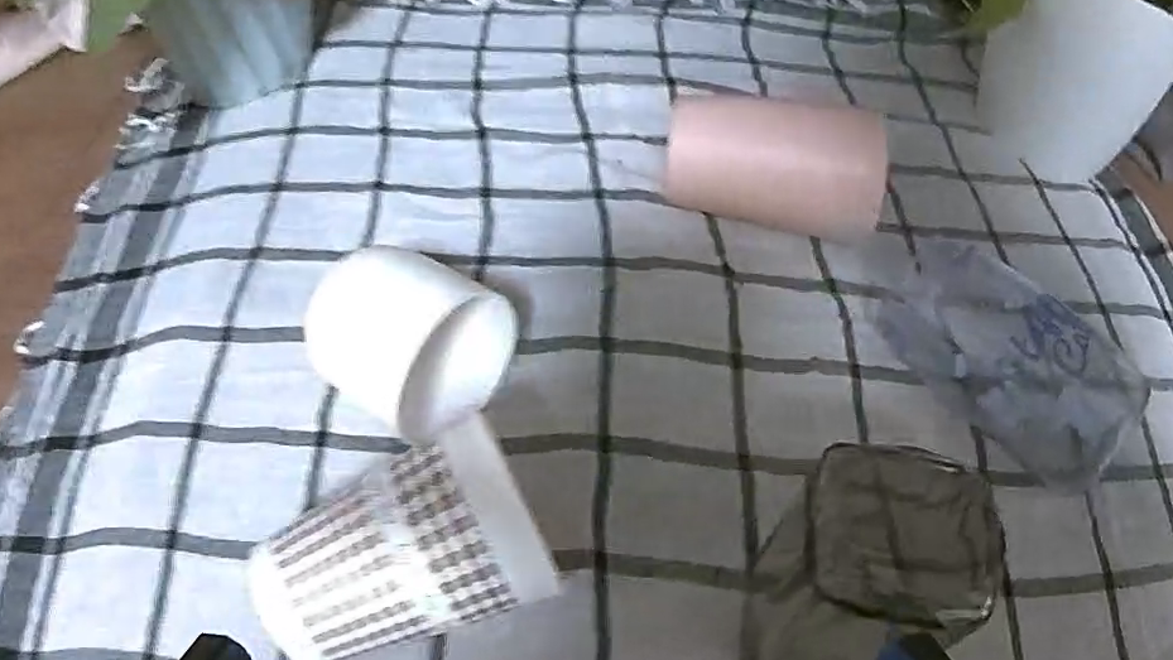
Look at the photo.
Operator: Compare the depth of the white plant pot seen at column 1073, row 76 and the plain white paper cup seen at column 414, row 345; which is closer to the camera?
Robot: the plain white paper cup
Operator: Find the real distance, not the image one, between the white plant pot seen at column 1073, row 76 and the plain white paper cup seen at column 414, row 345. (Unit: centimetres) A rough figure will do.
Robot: approximately 42 cm
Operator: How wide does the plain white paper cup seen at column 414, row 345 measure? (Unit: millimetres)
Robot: approximately 86 mm
